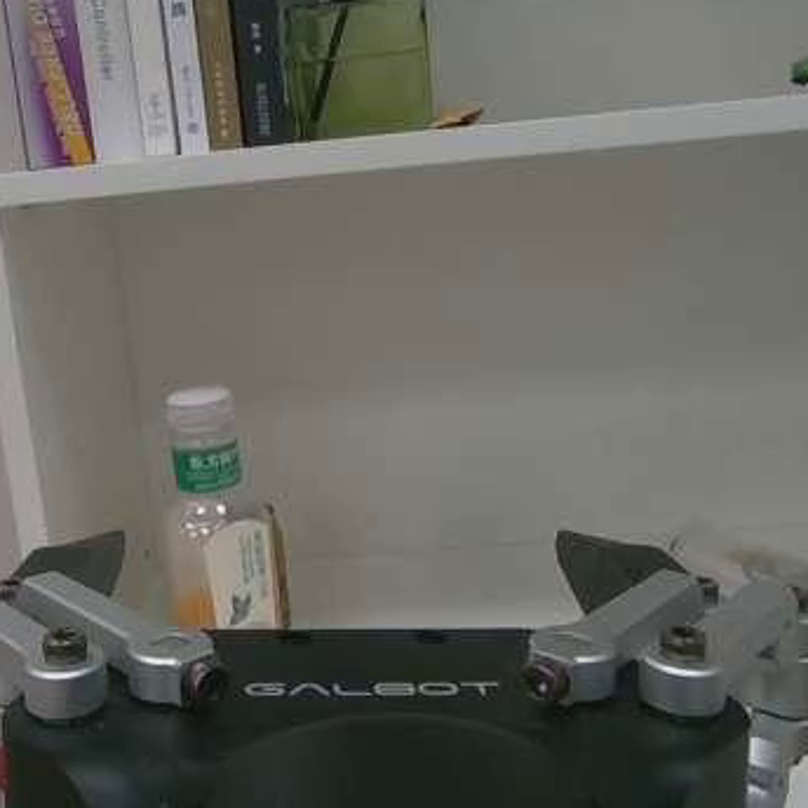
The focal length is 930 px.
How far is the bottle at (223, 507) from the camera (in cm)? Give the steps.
Real size ~ 6.1 cm
Edge pixels: (171, 510), (267, 506)
Size in pixels = sqrt((267 - 171)**2 + (510 - 506)**2) = 96 px
Depth = focal length * real size / size in pixels = 930 * 6.1 / 96 = 59.1 cm
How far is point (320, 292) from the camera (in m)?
0.755
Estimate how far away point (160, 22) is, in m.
0.541
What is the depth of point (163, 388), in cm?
78.0
